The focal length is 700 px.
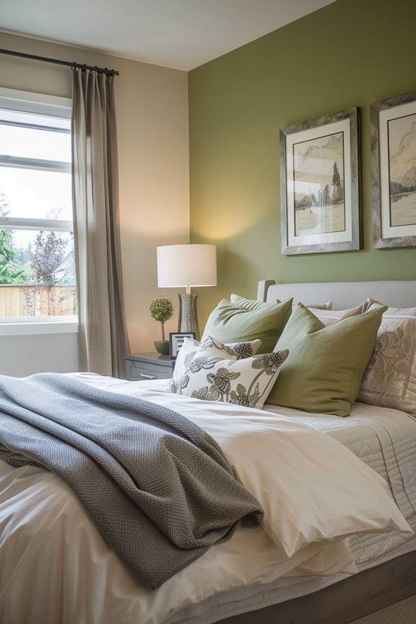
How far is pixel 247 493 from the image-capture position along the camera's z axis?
6.83 feet

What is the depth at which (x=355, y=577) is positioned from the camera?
8.34 ft

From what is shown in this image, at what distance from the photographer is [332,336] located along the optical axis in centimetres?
309

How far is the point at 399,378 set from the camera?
3002 mm

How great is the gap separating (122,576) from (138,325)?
12.0 feet

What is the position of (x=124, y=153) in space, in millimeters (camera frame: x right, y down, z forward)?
(-627, -1193, 5297)

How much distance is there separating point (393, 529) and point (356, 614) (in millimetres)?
494

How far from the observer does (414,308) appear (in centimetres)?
320

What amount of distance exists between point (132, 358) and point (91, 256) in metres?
0.79

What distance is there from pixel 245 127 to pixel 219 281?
3.74 feet

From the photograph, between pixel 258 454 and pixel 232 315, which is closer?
pixel 258 454

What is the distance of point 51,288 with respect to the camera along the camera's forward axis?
510 cm

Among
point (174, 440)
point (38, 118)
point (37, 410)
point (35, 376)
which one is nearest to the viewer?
point (174, 440)

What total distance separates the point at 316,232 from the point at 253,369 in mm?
1577

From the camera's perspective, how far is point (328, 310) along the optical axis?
3.71 metres

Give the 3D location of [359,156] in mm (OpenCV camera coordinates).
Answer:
(878, -901, 4074)

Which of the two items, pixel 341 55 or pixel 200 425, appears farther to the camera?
pixel 341 55

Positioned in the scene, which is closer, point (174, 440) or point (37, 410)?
point (174, 440)

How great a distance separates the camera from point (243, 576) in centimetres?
201

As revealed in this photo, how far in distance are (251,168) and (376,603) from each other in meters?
3.13

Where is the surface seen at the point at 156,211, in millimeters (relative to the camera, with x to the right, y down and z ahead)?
(-398, -784, 5473)

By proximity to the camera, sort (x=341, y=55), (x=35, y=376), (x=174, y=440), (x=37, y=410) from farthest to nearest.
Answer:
(x=341, y=55) → (x=35, y=376) → (x=37, y=410) → (x=174, y=440)

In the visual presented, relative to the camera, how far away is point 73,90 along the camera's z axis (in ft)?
16.4
